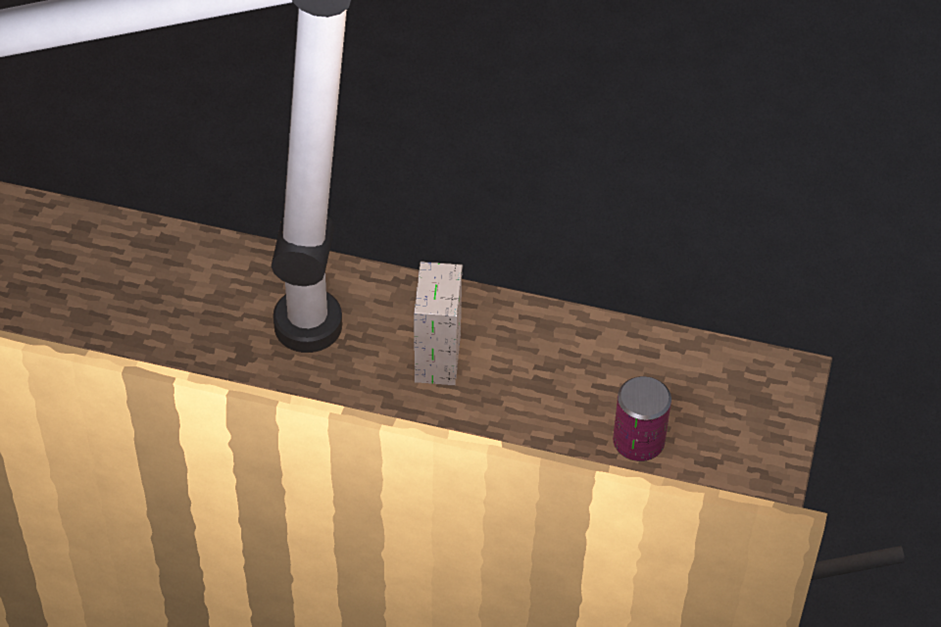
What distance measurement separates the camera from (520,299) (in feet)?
10.850

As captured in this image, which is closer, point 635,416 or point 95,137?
point 635,416

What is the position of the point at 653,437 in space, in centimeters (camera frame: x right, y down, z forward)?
(25.3, 17.2, 308.6)

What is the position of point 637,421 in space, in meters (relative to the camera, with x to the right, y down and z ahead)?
(0.229, 0.148, 3.054)

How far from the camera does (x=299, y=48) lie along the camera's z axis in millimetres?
2785

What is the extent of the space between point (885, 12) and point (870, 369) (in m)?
0.923

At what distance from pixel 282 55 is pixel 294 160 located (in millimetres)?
1560

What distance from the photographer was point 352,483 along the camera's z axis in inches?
99.53

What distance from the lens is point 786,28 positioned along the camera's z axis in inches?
178.52

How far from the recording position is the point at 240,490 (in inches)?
102.42

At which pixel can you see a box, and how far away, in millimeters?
(437, 323), 3096 millimeters

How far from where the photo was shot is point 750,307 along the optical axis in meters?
4.090

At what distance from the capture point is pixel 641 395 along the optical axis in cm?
306.7

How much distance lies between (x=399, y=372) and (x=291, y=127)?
47.1 cm

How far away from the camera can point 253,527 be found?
266.0 centimetres

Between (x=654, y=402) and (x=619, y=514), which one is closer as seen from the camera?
(x=619, y=514)

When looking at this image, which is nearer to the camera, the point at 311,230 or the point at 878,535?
the point at 311,230

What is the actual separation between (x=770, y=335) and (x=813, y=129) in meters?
0.524
